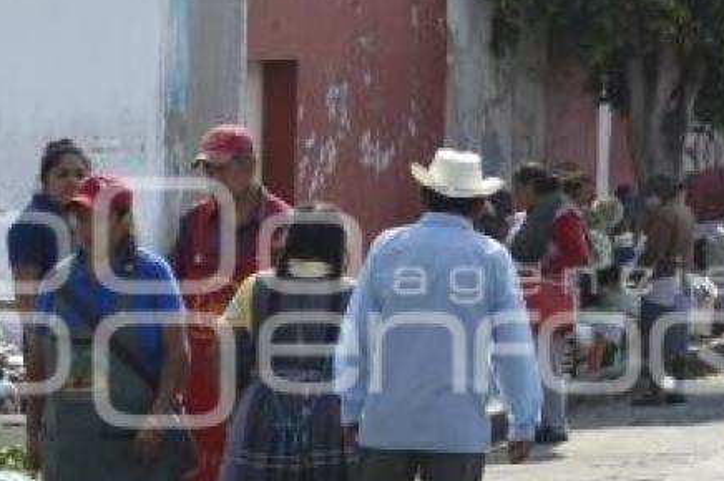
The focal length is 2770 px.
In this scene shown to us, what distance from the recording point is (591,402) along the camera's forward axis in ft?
65.9

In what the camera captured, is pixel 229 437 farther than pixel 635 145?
No

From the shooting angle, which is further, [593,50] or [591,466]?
[593,50]

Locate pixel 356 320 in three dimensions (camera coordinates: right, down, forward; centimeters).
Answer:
(-2, 28, 969)

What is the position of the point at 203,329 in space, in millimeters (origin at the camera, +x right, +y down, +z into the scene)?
(-618, 347, 10804)

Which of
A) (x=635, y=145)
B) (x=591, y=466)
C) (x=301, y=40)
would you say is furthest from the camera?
(x=635, y=145)

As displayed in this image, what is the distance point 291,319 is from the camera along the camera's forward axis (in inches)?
397

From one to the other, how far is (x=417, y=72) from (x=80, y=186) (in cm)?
1144

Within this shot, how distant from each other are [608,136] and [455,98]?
417cm

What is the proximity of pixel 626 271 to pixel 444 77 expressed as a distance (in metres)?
2.25

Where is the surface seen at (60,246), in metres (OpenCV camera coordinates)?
(-1.28, 0.03, 11.81)

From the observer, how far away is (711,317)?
76.0 feet

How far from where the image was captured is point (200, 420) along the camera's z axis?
10.7 metres

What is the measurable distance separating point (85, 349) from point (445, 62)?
481 inches

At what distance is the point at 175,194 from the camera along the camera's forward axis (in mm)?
16467

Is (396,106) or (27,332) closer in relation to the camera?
(27,332)

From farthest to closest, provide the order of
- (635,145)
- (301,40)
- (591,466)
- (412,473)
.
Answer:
(635,145) > (301,40) > (591,466) > (412,473)

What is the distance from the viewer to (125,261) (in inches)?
389

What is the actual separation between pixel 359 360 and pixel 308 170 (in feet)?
31.6

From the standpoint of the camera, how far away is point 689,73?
75.6ft

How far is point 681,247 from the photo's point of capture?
1970 cm

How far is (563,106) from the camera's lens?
24.3 meters

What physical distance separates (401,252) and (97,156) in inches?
267
